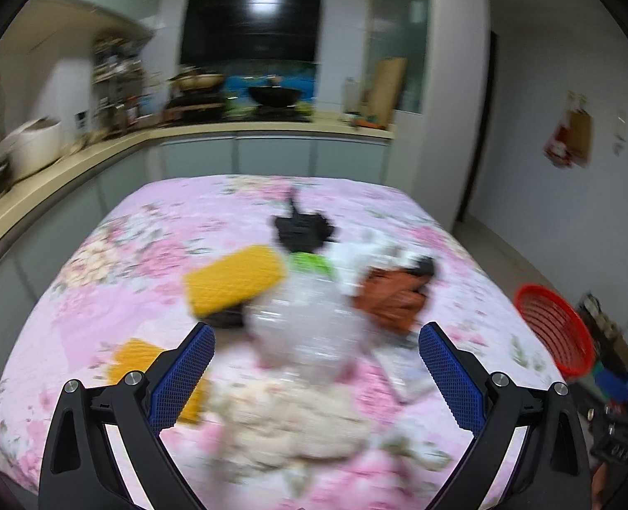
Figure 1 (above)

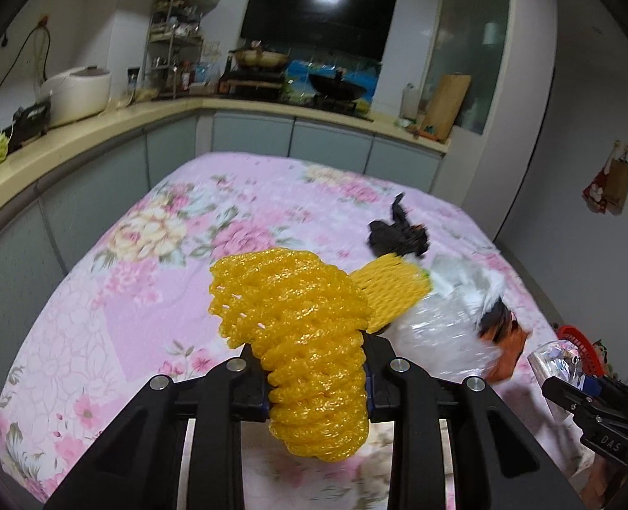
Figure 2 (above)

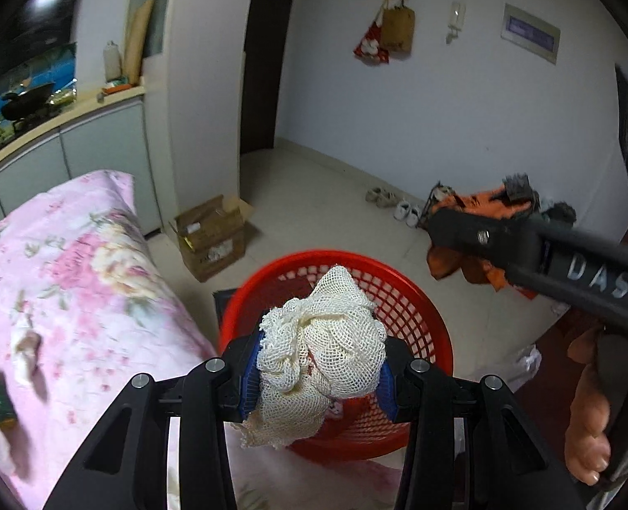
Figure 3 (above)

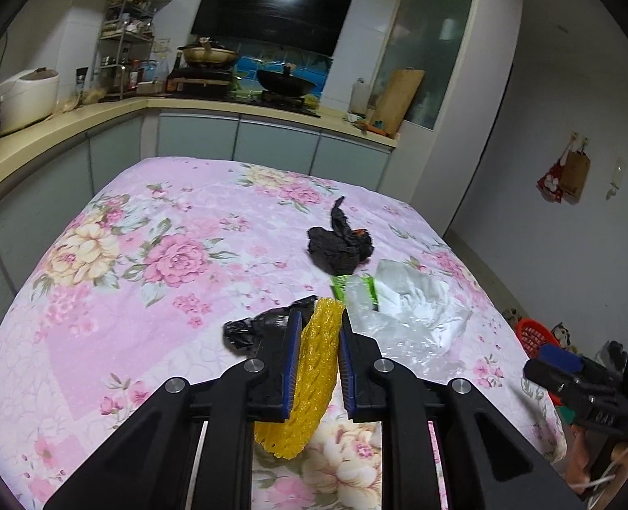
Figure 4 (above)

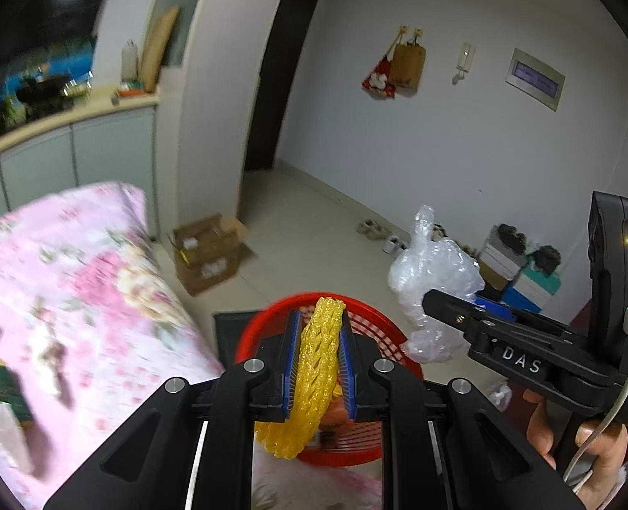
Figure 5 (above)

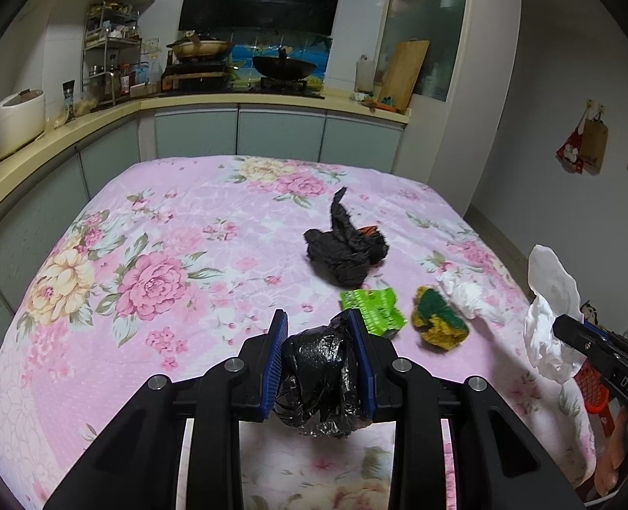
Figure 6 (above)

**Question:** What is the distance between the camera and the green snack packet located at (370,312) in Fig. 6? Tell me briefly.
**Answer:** Estimated at 19.0 centimeters.

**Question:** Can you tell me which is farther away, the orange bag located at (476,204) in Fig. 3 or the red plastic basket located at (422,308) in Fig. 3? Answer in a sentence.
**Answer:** It's the red plastic basket.

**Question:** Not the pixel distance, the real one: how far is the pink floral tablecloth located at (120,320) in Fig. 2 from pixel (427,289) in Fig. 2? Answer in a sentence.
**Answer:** It comes to 24.9 centimeters.

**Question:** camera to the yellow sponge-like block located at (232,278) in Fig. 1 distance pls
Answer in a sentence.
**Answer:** I'd say 18.1 centimeters.

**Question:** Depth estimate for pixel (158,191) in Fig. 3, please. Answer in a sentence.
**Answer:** I'd estimate 100.4 centimeters.

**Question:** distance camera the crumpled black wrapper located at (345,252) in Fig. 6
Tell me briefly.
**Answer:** Roughly 21.7 centimeters.

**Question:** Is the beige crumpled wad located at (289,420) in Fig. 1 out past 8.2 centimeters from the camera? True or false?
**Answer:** true

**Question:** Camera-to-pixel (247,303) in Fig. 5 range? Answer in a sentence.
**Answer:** The depth is 108.2 centimeters.

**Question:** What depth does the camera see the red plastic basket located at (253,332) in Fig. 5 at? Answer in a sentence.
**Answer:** Its depth is about 24.3 centimeters.

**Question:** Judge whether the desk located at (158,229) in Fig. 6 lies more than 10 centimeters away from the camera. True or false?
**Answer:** true

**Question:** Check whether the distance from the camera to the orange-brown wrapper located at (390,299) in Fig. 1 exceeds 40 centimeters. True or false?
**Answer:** false

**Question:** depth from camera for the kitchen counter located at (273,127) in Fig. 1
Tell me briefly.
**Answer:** Depth: 102.2 centimeters.

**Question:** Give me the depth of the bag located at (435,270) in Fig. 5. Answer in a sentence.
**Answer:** I'd estimate 16.5 centimeters.

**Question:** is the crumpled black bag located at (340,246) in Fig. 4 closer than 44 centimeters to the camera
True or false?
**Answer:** true

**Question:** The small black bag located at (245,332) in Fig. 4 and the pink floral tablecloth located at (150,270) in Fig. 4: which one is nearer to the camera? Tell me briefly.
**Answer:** The small black bag.

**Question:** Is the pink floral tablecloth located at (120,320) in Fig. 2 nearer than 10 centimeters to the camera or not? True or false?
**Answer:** false

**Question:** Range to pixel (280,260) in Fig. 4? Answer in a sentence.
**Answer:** The camera is 29.6 centimeters from pixel (280,260) in Fig. 4.

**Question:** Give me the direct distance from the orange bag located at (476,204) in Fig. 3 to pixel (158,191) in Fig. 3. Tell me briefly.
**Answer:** Straight line: 123.5 centimeters.

